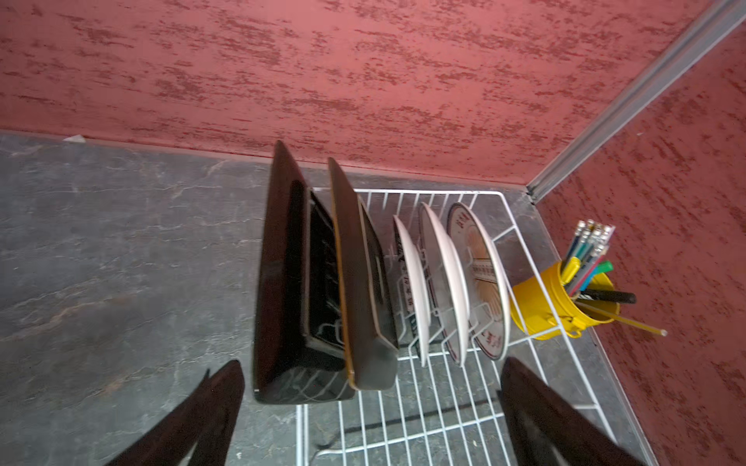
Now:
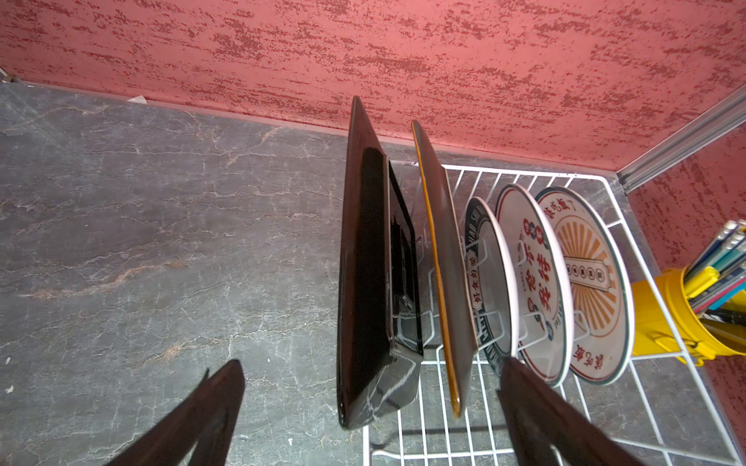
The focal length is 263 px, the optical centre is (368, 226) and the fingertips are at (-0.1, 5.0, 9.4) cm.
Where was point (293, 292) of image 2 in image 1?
[240, 314]
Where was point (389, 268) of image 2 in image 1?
[307, 278]
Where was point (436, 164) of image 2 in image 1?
[349, 193]
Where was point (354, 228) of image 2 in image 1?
[280, 250]
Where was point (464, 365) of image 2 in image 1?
[361, 347]
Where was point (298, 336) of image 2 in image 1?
[245, 355]
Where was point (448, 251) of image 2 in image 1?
[356, 260]
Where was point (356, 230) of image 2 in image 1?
[282, 251]
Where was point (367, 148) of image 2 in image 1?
[293, 182]
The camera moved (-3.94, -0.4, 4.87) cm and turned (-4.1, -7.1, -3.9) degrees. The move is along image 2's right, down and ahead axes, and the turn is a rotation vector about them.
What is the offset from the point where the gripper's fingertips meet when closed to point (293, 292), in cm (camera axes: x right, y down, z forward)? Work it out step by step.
Same point in image 1: (240, 314)
Lens distortion: small
Corrected for the turn = (240, 314) rotated by (4.1, 7.1, 3.9) degrees = (276, 283)
Shift in x = 276 - 293 = -17 px
Pixels from centre = 276 - 368 = -92 px
Depth = (focal length * move right - pixels from centre * move ahead) / shift = (263 * (-3.94) - (-92) * 4.87) / (-17) = (-1036.22 - (-448.04)) / (-17) = -588.18 / (-17) = 34.6 cm
Right of the camera ~ -9.9 cm
Down from the camera ~ 8.2 cm
Offset = (right, down, depth) - fingertips = (-9.9, 8.2, 34.6) - (-0.1, 5.0, 9.4) = (-9.8, 3.2, 25.2) cm
If I closed now, would that point be between the fingertips? no
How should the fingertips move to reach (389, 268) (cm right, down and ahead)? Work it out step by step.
Same point in image 1: (307, 278)
Lens distortion: small
Corrected for the turn = (307, 278) rotated by (4.1, 7.1, 3.9) degrees = (338, 255)
Shift in x = 338 - 389 = -51 px
Pixels from centre = 338 - 368 = -30 px
Depth = (focal length * move right - pixels from centre * move ahead) / shift = (263 * (-3.94) - (-30) * 4.87) / (-51) = (-1036.22 - (-146.1)) / (-51) = -890.12 / (-51) = 17.5 cm
Right of the camera ~ 1.4 cm
Down from the camera ~ 2.6 cm
Offset = (right, down, depth) - fingertips = (1.4, 2.6, 17.5) - (-0.1, 5.0, 9.4) = (1.5, -2.4, 8.1) cm
If I closed now, would that point be between the fingertips? no
